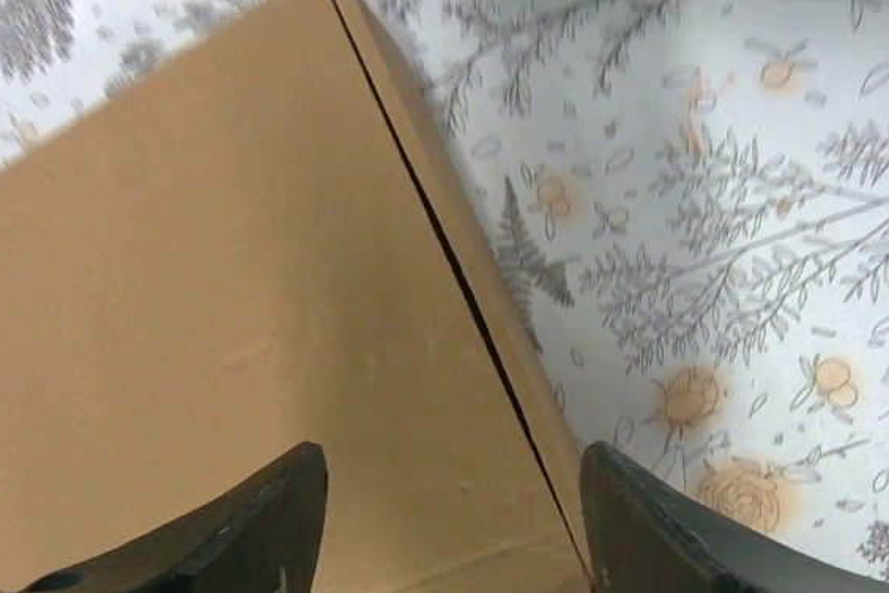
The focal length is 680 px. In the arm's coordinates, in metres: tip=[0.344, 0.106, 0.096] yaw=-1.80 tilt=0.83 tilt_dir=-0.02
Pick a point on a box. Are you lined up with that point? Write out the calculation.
Box: at (200, 294)
Going straight down, the gripper lands at: (479, 435)
Error right in the image ≈ -0.081 m
Error up in the image ≈ 0.039 m
Image right, in the arm's axes = (cos(yaw), sin(yaw)) = (cos(-1.80), sin(-1.80)) = (-0.227, -0.974)
Image up, in the arm's axes = (-sin(yaw), cos(yaw)) = (0.974, -0.227)
Move = error right · image right + error up · image up = -0.081 · (-0.227, -0.974) + 0.039 · (0.974, -0.227) = (0.056, 0.070) m
New position = tip + move = (0.344, 0.106) + (0.056, 0.070) = (0.400, 0.176) m
Distance to move = √(0.056² + 0.070²) = 0.090 m
Lined up (within 0.02 m)? 0.090 ≥ 0.02, so no
